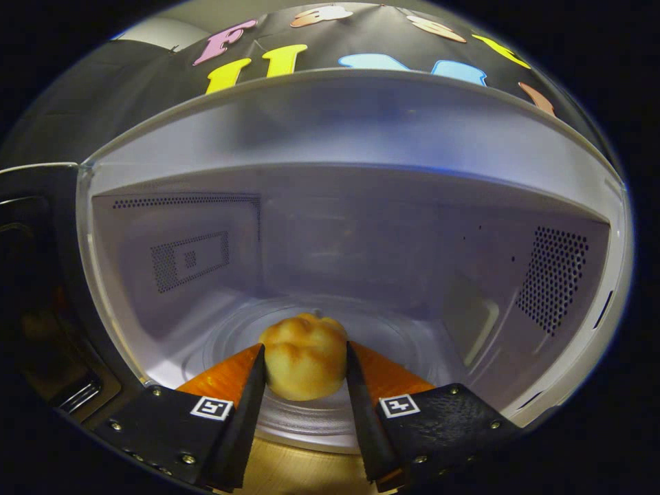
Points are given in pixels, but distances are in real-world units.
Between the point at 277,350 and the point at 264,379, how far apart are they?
2.3 centimetres

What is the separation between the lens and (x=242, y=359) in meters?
0.104

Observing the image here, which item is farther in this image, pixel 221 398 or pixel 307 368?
pixel 307 368

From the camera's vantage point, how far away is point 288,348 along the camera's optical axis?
0.383 feet

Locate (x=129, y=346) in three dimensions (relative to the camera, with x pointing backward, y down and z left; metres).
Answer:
(-0.113, 0.095, 0.166)

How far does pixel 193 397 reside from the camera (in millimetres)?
55

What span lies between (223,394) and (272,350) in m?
0.051

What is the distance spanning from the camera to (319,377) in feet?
0.342

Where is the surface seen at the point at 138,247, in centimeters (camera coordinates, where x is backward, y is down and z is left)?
(-13.3, -0.2, 15.3)

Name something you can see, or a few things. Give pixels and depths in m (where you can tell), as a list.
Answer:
- bun [304,357]: 0.111 m
- glass turntable [391,346]
- pale wooden tabletop [300,474]
- open microwave [342,124]

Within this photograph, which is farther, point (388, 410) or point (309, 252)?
point (309, 252)

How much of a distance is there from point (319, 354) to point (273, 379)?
3.2cm

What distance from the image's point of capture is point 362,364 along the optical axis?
0.105 meters

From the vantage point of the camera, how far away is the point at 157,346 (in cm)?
14.7

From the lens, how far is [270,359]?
11.1cm

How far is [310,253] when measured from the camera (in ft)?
1.124
